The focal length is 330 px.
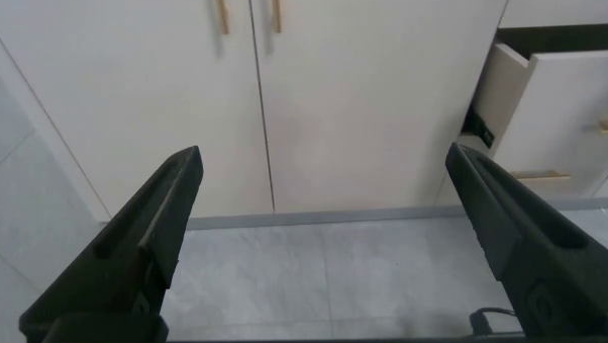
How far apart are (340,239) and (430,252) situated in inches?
9.61

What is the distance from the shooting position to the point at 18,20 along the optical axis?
48.7 cm

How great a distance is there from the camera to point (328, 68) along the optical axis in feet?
1.905

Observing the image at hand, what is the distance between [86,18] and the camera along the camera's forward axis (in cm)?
49.2

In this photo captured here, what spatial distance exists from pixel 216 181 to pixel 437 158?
1.679 feet

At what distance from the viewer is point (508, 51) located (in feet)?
1.852

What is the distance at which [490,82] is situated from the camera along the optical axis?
61.1 cm

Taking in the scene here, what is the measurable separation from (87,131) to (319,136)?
46.1 cm

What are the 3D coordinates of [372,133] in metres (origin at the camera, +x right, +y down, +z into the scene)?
(0.145, -0.082, 0.685)

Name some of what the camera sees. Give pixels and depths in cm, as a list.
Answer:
- cabinet doors (252,86): 59.3 cm
- open drawer (555,105): 54.6 cm

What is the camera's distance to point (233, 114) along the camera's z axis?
0.632 metres

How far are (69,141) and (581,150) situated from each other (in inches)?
39.86

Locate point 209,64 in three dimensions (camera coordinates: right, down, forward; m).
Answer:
(-0.162, -0.185, 0.559)

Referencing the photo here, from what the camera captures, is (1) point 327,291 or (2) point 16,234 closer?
(2) point 16,234

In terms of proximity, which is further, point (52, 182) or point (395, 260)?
point (395, 260)

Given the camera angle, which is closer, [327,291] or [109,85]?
[109,85]

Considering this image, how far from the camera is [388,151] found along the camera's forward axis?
0.723 meters

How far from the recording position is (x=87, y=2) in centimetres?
47.8
